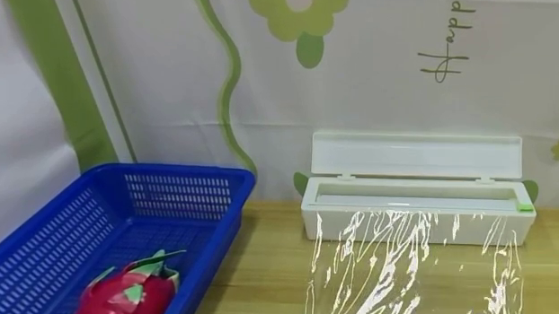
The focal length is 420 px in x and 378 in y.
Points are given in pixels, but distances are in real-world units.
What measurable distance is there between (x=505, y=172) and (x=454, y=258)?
19.5 centimetres

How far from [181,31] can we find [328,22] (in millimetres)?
206

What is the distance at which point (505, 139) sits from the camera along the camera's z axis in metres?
0.616

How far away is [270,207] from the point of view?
0.729 meters

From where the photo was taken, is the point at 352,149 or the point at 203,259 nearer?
the point at 203,259

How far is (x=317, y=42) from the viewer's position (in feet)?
1.984

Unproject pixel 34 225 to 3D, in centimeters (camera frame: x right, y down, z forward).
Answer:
(-31.4, 10.2, 61.5)

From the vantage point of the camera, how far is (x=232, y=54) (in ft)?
2.110

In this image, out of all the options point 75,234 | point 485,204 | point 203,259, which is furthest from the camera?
point 75,234

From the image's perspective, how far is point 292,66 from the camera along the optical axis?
0.635m

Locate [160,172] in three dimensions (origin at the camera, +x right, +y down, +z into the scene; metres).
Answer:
(-0.187, 0.030, 0.723)

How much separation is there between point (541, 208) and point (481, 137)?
19.0cm

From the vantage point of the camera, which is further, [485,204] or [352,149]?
[352,149]

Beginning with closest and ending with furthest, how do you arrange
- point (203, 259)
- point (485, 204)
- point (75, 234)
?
point (203, 259) → point (485, 204) → point (75, 234)

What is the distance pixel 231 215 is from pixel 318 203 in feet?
0.425

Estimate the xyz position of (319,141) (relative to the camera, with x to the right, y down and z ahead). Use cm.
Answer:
(6.5, -2.8, 68.4)

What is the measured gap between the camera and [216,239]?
0.552 meters

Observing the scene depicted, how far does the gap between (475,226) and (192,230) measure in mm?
445

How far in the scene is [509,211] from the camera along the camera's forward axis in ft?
1.787

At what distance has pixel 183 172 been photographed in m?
0.705

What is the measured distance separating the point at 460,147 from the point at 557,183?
0.193m

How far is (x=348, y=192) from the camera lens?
2.171 ft
